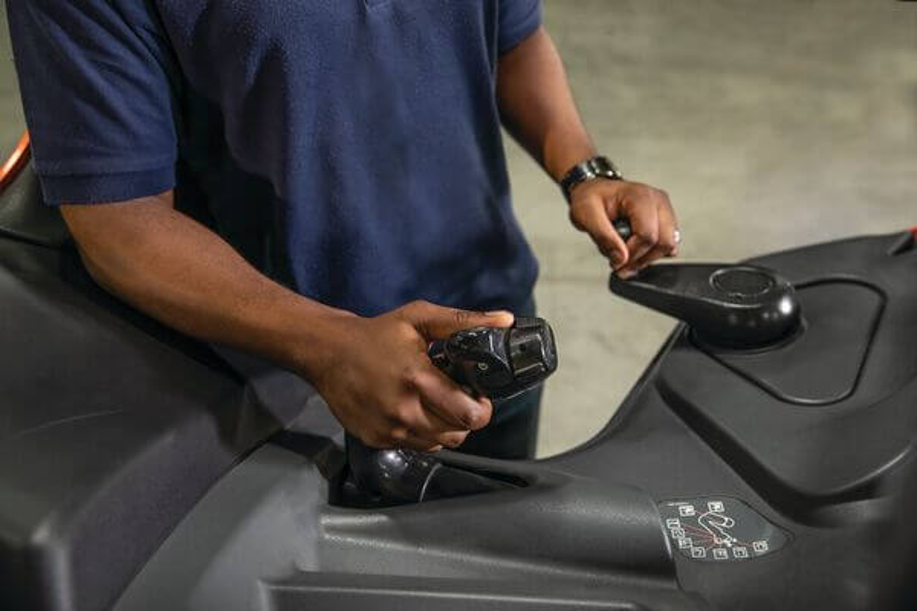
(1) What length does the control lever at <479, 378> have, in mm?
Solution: Roughly 208 mm at its longest.
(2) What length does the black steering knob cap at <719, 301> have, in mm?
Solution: Roughly 195 mm at its longest.
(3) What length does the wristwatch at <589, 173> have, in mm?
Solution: Roughly 61 mm at its longest.
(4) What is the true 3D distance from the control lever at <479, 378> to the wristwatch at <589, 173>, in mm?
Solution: The distance is about 531 mm.
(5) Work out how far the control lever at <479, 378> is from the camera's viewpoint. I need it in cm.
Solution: I'd estimate 145.5 cm.
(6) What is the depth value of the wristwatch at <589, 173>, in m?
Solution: About 1.928 m from the camera.
